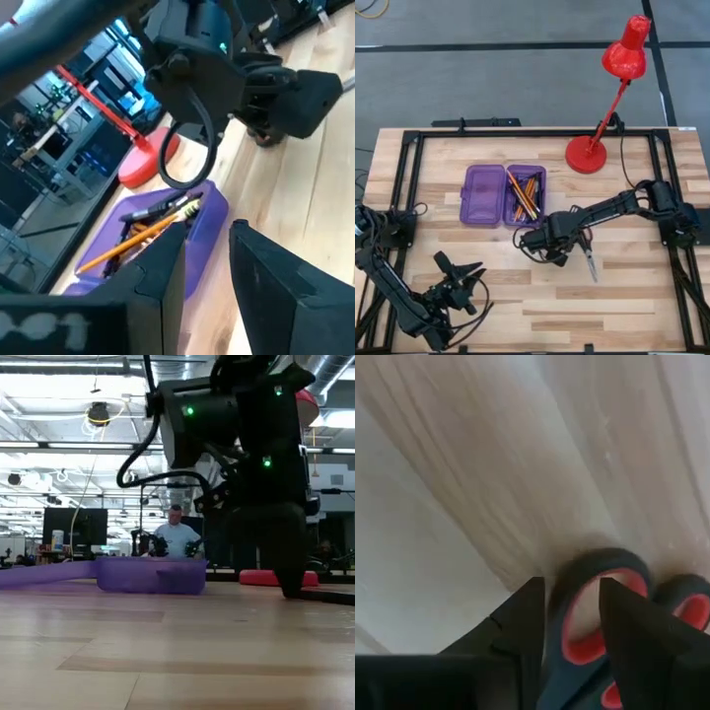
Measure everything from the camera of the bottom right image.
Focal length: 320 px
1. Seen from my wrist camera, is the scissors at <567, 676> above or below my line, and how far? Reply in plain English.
Shift 0.041 m down to line up.
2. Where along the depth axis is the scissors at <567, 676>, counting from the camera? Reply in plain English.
Around 0.125 m.
